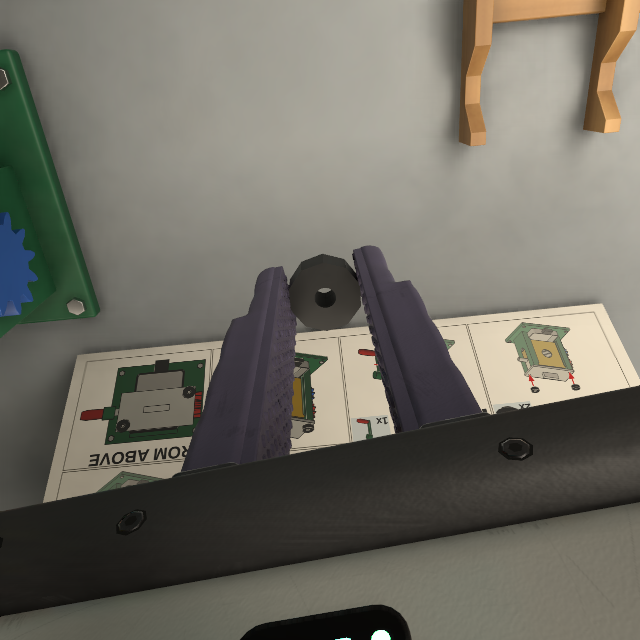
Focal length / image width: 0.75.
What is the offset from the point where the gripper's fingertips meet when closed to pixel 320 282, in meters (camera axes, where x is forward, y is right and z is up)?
(-0.015, -0.001, -0.001)

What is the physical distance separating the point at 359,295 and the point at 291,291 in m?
0.027

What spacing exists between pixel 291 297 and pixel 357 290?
27 mm

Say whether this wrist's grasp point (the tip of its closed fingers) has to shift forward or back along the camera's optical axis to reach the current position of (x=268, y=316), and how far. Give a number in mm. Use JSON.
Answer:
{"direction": "back", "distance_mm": 48}

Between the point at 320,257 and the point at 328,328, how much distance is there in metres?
0.029

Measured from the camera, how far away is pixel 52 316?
0.367 meters

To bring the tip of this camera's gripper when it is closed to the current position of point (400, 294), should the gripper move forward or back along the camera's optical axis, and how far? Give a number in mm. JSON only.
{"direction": "back", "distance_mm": 58}

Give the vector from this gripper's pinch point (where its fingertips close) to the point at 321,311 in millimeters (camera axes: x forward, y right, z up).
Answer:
(-9, -1, -12)

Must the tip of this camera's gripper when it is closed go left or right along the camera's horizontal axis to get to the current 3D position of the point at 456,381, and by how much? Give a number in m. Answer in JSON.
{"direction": "right", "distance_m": 0.028}

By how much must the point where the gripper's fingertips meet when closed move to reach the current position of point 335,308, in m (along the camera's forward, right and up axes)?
(-0.010, 0.005, -0.011)

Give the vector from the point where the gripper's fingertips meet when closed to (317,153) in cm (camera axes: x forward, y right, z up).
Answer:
(12.6, -0.3, 9.8)

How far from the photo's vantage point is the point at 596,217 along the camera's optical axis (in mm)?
360

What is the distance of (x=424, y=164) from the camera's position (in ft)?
1.113

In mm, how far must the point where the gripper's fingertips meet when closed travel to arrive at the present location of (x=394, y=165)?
168

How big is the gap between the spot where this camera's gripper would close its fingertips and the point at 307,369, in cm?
17.1

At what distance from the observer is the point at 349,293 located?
0.195 meters

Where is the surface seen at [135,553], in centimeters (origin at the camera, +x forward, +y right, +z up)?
(6.9, -2.6, -3.3)

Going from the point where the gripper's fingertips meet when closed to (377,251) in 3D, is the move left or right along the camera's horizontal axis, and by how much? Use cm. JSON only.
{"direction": "right", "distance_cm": 2.1}

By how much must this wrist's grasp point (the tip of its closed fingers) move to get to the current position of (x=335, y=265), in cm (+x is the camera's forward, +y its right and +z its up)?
(-1.8, 0.4, 0.6)

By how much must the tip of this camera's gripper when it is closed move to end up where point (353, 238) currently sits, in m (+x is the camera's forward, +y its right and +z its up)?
(0.153, 0.023, 0.045)
